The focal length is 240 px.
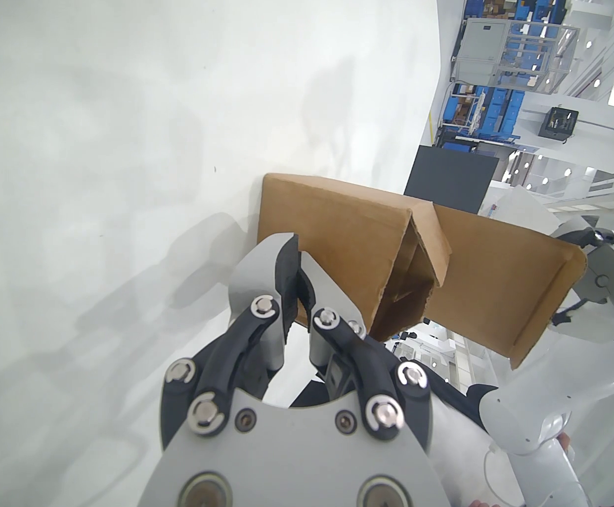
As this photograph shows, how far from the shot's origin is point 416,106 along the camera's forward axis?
38.8cm

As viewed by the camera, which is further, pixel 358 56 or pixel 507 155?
pixel 507 155

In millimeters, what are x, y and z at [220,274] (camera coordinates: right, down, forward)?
(-47, 12, 125)

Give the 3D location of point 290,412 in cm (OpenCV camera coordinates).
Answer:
(-0.4, 4.1, 6.0)

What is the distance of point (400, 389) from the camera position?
7.0 centimetres

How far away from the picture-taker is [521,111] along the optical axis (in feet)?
17.620

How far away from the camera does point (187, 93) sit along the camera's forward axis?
0.083 m

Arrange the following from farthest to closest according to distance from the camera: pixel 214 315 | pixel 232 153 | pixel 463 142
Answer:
pixel 463 142, pixel 214 315, pixel 232 153

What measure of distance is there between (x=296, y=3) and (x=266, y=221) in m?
0.113

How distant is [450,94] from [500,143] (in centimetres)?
169.8

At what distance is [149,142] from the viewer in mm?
77

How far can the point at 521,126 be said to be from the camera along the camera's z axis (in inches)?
213.78

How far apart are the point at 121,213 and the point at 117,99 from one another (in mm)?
35

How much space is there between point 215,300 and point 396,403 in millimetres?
101

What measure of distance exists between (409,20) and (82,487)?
1.477ft

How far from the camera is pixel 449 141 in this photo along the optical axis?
5.800 m

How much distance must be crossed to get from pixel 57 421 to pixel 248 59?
0.164 metres

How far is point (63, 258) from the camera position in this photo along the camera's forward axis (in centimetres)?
6.5

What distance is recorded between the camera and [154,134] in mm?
78

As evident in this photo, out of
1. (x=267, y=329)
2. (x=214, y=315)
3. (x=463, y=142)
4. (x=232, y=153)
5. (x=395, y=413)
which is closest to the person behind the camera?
(x=395, y=413)

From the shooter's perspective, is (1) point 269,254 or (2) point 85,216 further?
(1) point 269,254

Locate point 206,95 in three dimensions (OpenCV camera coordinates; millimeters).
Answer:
(-39, -62, 90)
